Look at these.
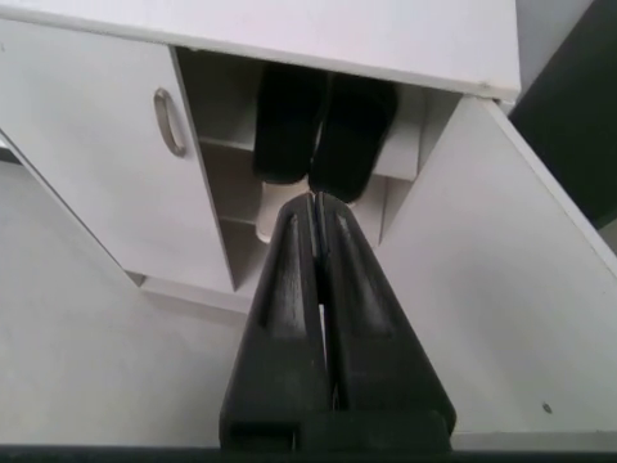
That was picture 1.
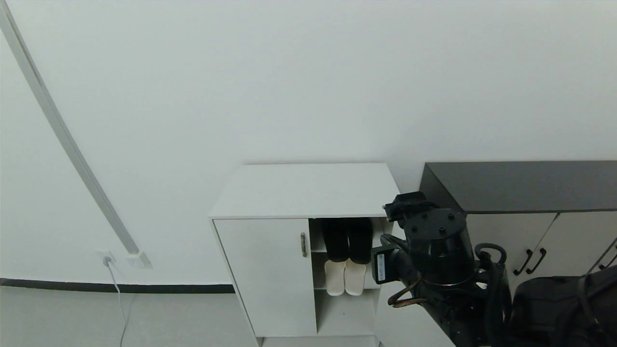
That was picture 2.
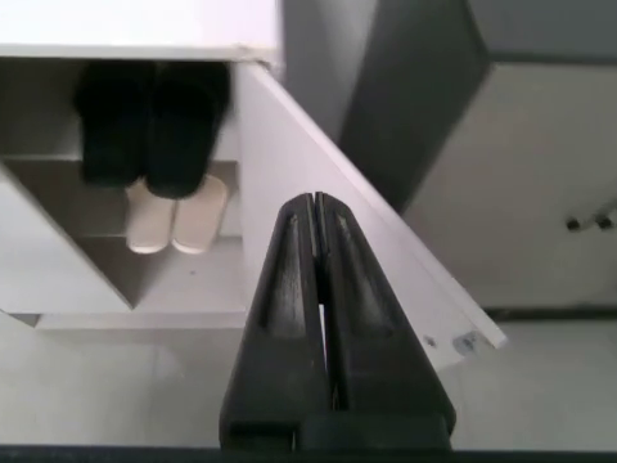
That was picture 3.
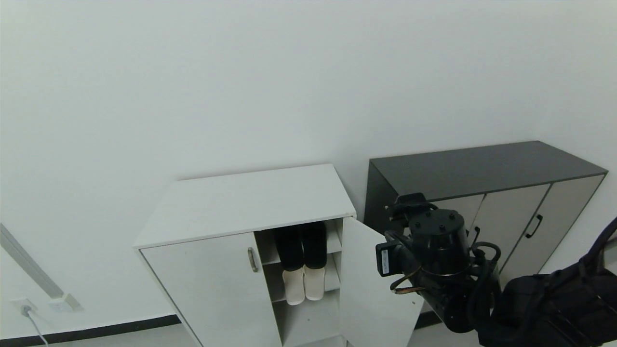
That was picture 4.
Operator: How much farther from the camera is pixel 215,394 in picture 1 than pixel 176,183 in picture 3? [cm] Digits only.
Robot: 35.9
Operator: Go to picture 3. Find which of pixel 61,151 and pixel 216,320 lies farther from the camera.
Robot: pixel 216,320
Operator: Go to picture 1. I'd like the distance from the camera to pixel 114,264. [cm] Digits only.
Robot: 101.6
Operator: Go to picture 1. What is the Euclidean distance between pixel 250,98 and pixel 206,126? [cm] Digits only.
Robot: 8.0
